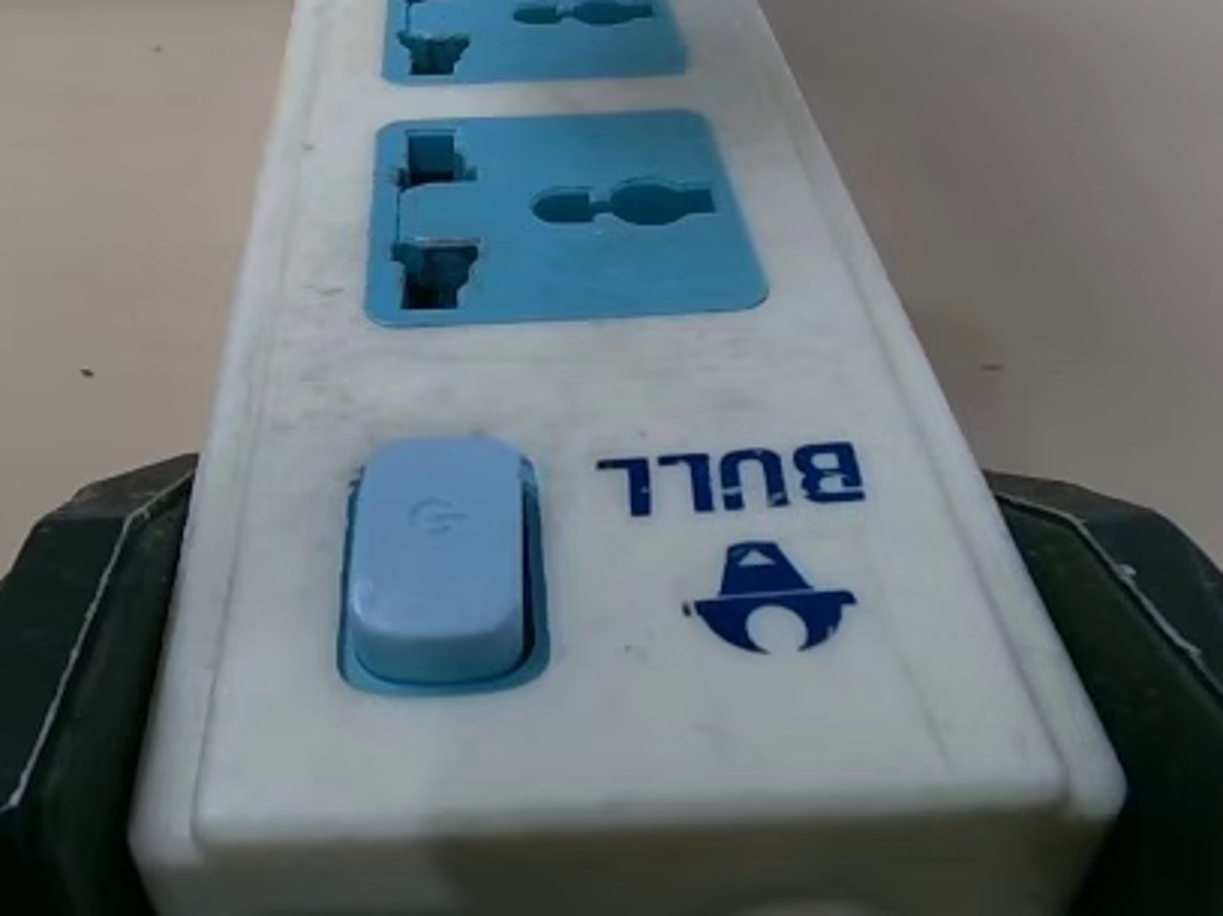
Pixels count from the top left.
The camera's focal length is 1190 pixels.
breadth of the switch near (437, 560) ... 10 millimetres
